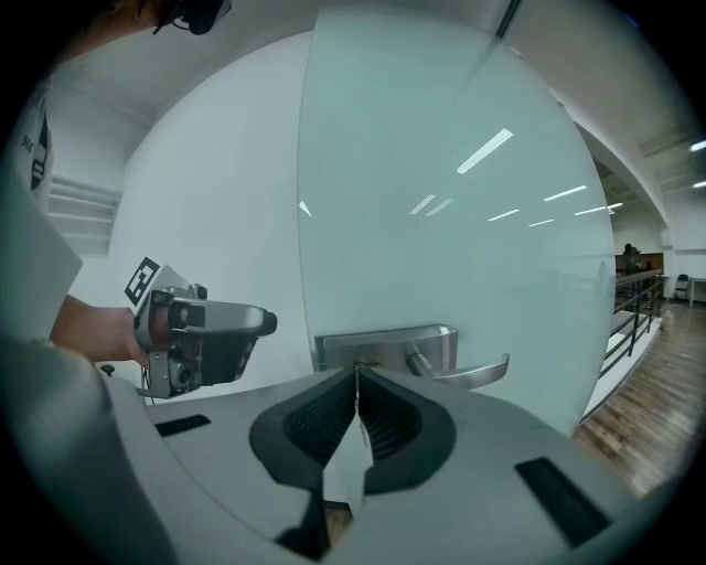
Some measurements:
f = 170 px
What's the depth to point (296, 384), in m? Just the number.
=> 0.077
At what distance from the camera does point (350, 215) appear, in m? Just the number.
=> 0.185
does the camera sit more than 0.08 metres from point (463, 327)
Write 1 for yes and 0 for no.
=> 1
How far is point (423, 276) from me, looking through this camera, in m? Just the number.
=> 0.190
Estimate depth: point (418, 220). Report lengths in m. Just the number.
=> 0.187
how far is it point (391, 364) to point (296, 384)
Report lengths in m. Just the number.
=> 0.135
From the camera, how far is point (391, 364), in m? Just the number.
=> 0.182
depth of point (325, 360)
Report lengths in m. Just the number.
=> 0.180
